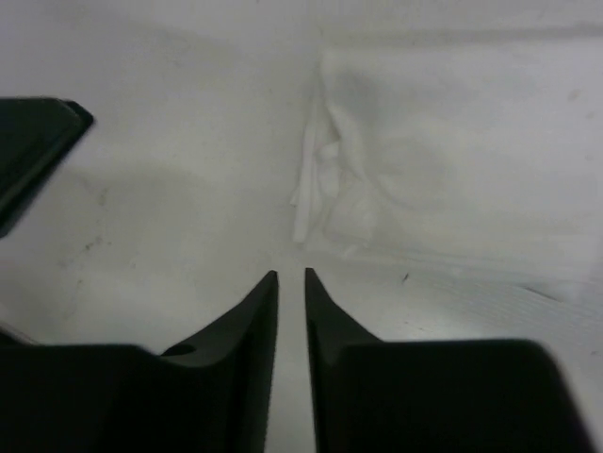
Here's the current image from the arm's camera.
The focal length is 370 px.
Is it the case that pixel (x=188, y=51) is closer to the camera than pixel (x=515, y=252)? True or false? false
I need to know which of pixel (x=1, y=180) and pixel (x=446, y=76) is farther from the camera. pixel (x=446, y=76)
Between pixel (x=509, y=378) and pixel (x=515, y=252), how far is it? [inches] ~8.1 inches
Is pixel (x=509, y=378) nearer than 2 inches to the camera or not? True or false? true
